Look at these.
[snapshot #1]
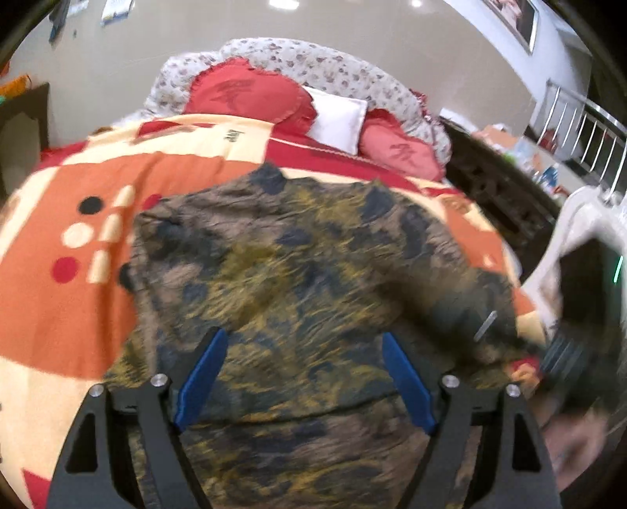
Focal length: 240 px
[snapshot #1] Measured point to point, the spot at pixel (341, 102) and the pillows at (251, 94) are 331 millimeters apart.
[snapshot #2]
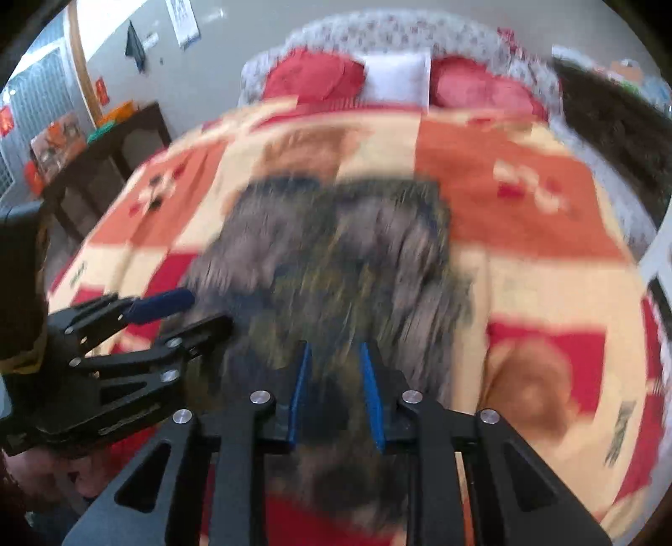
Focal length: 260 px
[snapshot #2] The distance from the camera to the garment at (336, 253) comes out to 189 millimeters.
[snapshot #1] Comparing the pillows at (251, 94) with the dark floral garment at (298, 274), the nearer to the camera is the dark floral garment.
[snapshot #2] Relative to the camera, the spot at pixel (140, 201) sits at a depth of 378 millimeters.
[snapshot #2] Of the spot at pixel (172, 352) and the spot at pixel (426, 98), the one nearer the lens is the spot at pixel (172, 352).
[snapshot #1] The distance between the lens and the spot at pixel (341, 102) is 691 millimeters.
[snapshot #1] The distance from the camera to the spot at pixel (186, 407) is 62 millimeters.
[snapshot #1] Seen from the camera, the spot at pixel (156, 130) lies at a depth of 313 millimeters.
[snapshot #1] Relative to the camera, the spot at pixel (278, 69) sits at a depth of 637 millimeters.
